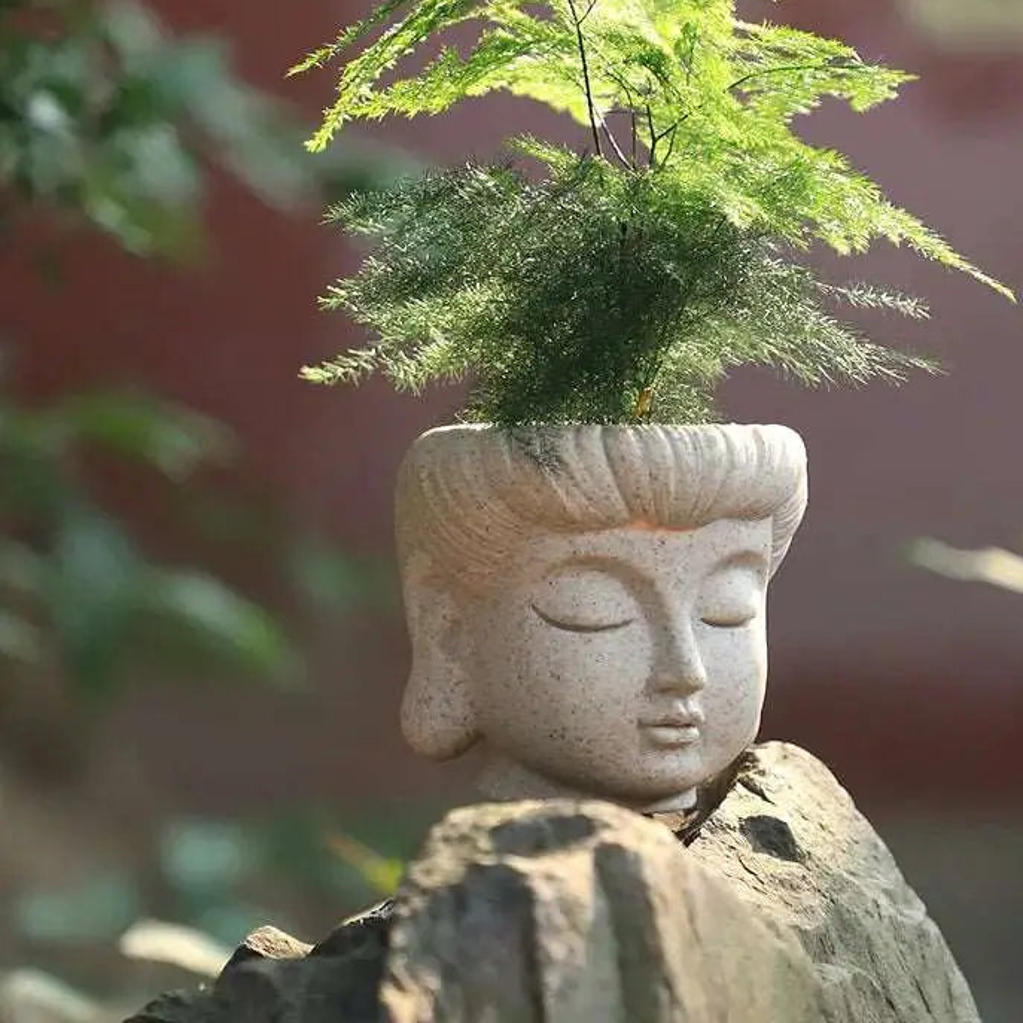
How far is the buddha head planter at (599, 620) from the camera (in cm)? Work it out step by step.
Edge pixels: (395, 517), (803, 517)
Actual size ≈ 11.3 cm
Size in pixels = 803 - 395 = 408 px
Focal length ≈ 5410 px
Depth = focal length × actual size / size in pixels = 5410 × 11.3 / 408 = 149.8 cm
